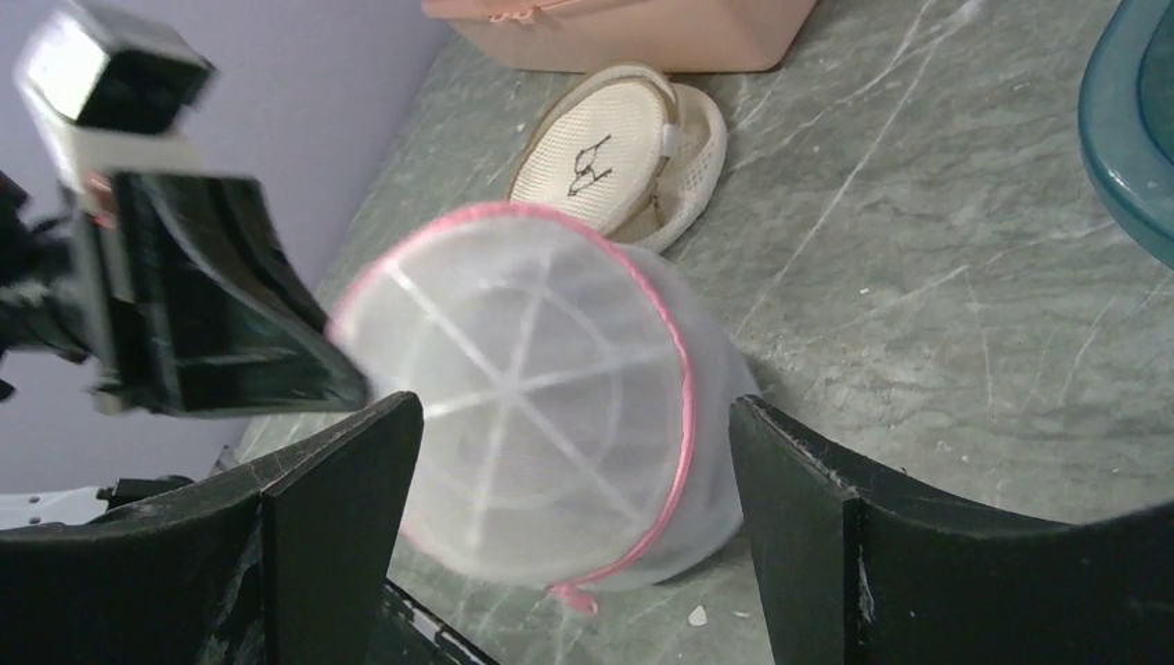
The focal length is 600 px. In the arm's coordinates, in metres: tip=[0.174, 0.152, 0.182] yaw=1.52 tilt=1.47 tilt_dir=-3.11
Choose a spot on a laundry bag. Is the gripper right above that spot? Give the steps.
Laundry bag: pixel (560, 352)
Going straight down, the gripper lands at: (840, 541)
Error right in the image: about -0.052 m
Error up in the image: about 0.057 m
Image right, in the arm's axes = (cos(yaw), sin(yaw)) = (cos(1.52), sin(1.52)) = (0.051, 0.999)
Image up, in the arm's axes = (-sin(yaw), cos(yaw)) = (-0.999, 0.051)
Move = error right * image right + error up * image up = -0.052 * (0.051, 0.999) + 0.057 * (-0.999, 0.051) = (-0.060, -0.049) m
Goal = tip + move = (0.174, 0.152) + (-0.060, -0.049) = (0.114, 0.103) m
Distance to move = sqrt((-0.060)^2 + (-0.049)^2) = 0.077 m
Lined up (within 0.02 m)? 0.077 >= 0.02, so no
